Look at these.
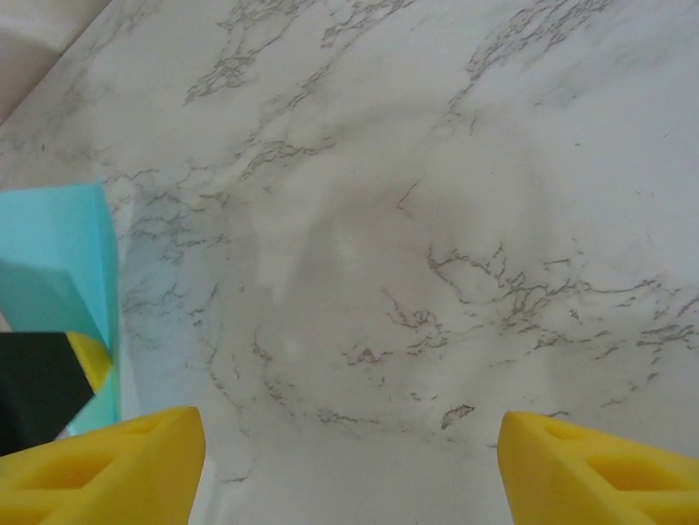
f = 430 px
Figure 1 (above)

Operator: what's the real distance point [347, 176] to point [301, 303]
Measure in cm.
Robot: 6.4
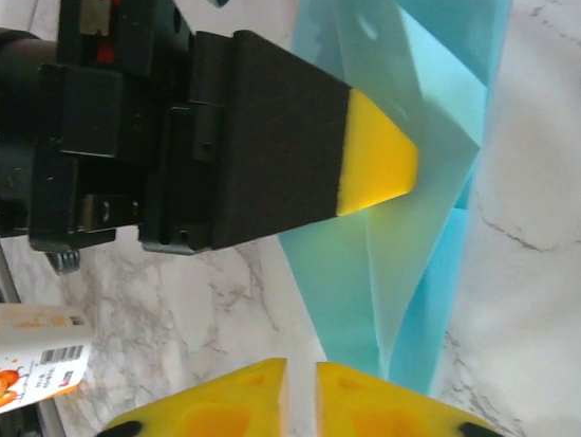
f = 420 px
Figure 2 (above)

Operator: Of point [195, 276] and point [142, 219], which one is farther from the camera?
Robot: point [195, 276]
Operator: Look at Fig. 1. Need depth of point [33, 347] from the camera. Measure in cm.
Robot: 19.8
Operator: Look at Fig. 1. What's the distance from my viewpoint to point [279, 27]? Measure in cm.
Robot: 24.9
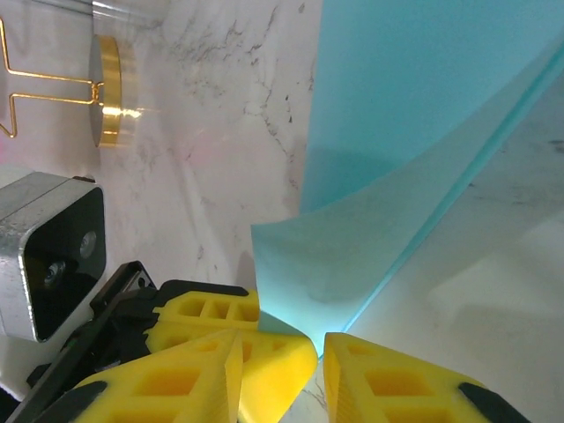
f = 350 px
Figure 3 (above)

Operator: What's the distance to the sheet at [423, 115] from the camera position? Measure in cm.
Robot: 9.9
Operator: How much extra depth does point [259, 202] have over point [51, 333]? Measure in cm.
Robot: 5.9
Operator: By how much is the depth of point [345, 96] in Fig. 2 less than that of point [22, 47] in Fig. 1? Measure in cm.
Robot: 31.1
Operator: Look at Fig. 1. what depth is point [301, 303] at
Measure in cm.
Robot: 20.5
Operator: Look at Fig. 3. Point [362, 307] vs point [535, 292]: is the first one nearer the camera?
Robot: no
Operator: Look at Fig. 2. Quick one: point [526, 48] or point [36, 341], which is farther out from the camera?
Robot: point [36, 341]
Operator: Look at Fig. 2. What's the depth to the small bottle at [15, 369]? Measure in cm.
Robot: 26.0
